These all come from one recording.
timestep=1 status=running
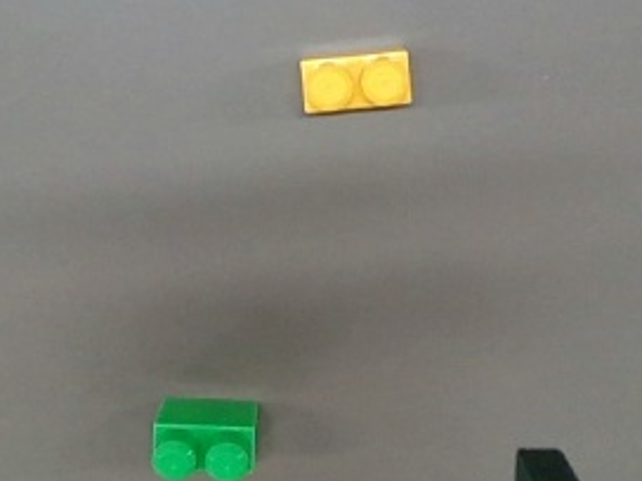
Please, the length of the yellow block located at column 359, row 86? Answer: Roughly 6.4 centimetres at its longest.
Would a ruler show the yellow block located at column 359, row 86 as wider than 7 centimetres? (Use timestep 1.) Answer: no
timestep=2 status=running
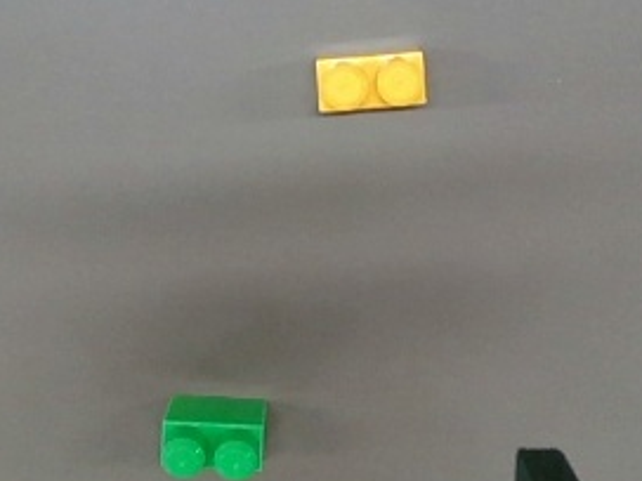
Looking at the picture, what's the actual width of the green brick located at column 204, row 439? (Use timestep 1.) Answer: I'd put it at 4.4 centimetres.
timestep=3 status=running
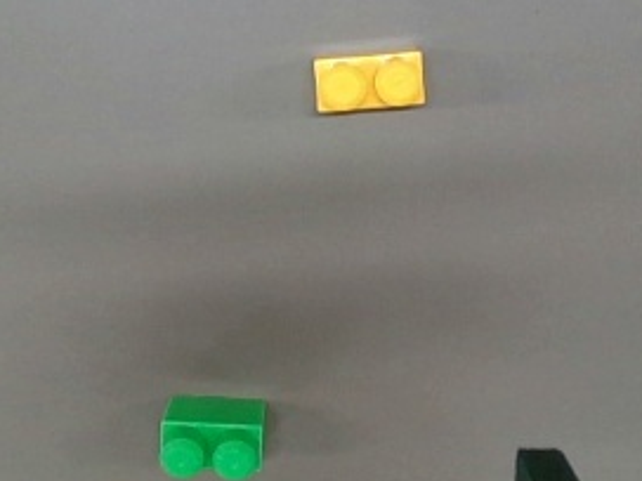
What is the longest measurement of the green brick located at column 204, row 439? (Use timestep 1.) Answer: Probably 6.5 centimetres.
